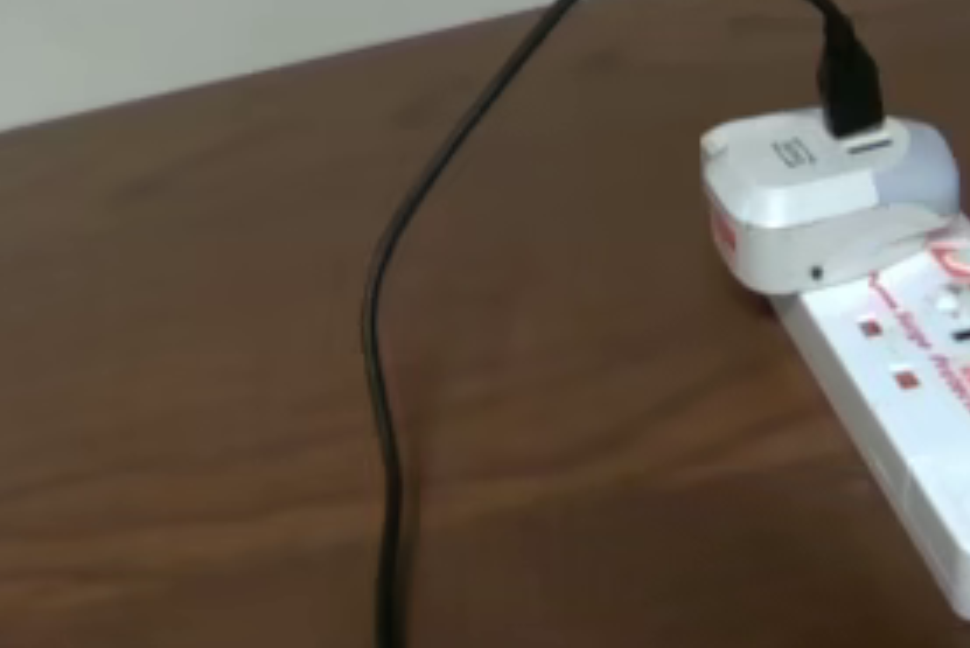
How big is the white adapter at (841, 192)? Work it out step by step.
Physical span ≈ 7.0 cm
Opposite edges: (713, 214), (955, 174)
Span in pixels = √((955 - 713)² + (214 - 174)²) = 245 px
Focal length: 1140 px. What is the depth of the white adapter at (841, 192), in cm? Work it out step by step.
Depth = focal length × physical span / span in pixels = 1140 × 7.0 / 245 = 32.6 cm
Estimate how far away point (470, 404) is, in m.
0.361
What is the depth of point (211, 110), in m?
0.588
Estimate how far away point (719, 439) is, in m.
0.328
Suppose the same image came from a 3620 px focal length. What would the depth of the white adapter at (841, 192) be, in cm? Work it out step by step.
Depth = focal length × physical span / span in pixels = 3620 × 7.0 / 245 = 103.4 cm
